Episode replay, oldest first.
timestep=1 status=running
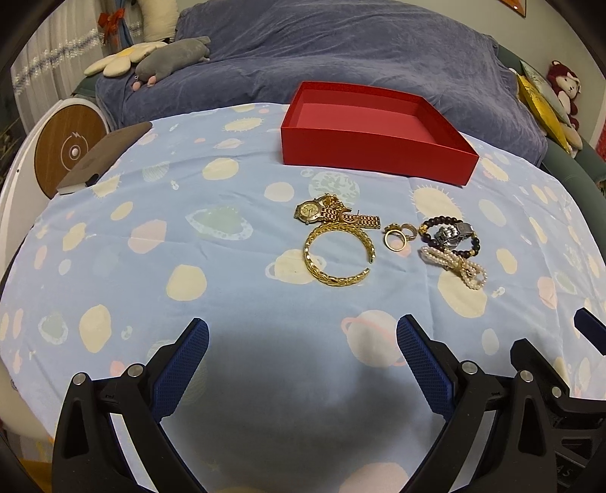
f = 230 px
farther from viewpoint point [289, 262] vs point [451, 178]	point [451, 178]
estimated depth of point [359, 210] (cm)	21.7
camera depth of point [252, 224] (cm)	20.4
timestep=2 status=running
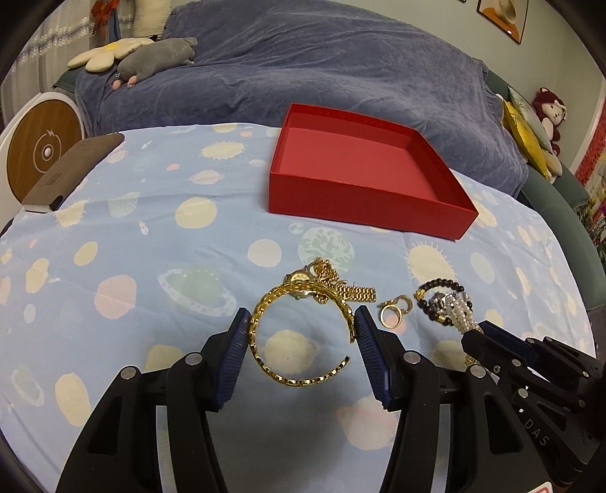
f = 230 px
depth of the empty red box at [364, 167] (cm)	32.6
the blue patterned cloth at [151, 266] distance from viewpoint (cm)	17.6
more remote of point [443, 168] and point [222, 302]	point [443, 168]
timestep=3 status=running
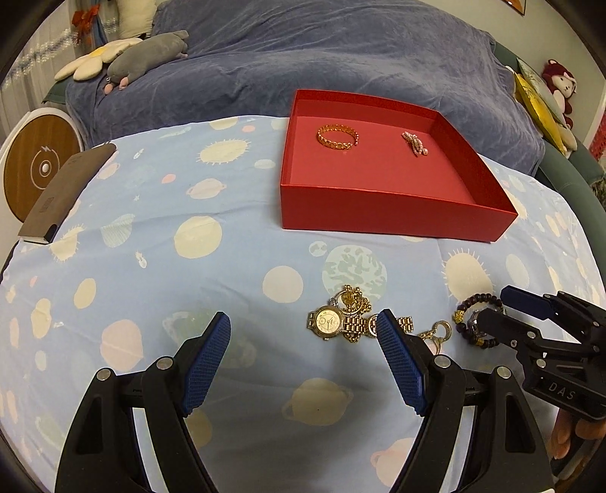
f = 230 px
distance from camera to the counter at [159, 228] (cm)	19.4
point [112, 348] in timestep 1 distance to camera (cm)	13.0
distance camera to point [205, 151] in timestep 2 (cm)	29.8
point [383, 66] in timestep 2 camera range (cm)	83.0
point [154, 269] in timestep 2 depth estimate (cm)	17.5
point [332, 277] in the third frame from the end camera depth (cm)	17.4
